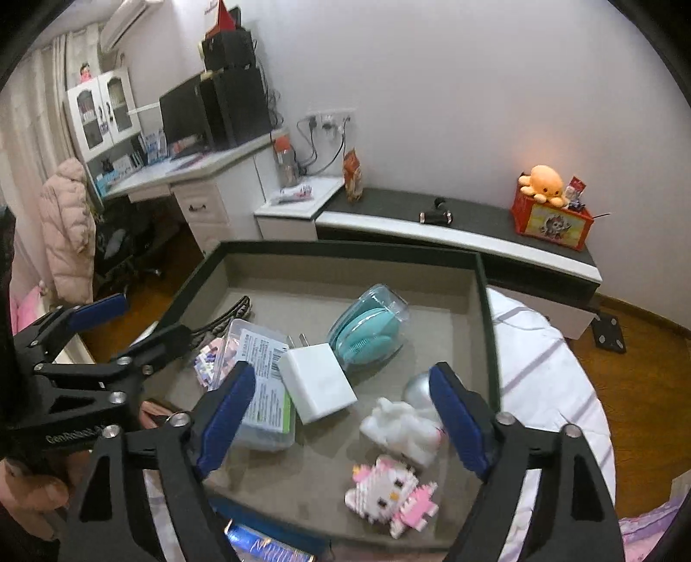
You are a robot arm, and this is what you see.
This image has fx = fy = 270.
Camera-to-pixel <394, 465> range? [cm] Leave out the unit.
13.6
Camera-to-pixel <290, 463> range? [cm] Leave out the unit.
16.5
Camera-to-pixel <454, 197> range? [cm] Leave out the unit.
107.3
Camera-to-pixel <226, 229> range? [cm] Leave out the unit.
102.1
Camera-to-pixel <125, 317> range? [cm] Leave out the unit.
137.9
Camera-to-pixel <518, 368> range? [cm] Leave out the unit.
19.0
